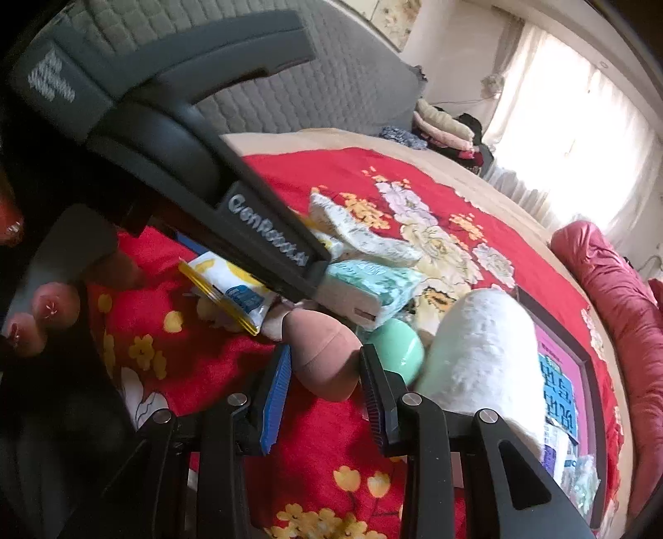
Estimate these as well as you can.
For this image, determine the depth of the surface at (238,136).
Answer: 0.495 meters, roughly.
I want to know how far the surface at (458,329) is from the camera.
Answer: Somewhere near 0.139 meters.
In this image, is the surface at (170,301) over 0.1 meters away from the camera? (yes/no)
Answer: Yes.
